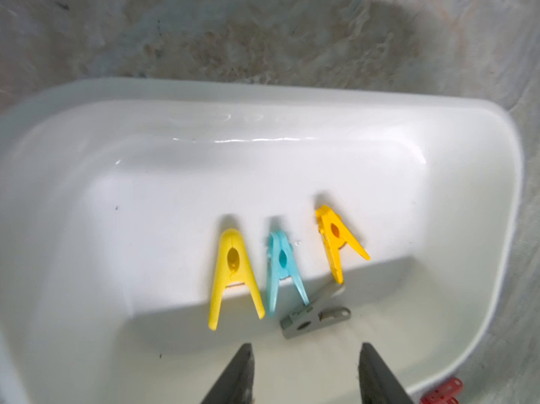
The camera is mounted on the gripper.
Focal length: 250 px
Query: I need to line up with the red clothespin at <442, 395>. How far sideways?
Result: Right by 6.1 inches.
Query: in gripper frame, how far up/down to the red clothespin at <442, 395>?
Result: Down by 8.5 inches.
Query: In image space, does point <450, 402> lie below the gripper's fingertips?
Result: Yes.
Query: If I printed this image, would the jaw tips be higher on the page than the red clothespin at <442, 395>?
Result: Yes.
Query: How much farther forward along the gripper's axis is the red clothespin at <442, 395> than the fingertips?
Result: 4.1 inches.
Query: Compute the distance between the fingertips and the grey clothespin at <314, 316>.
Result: 4.0 inches.
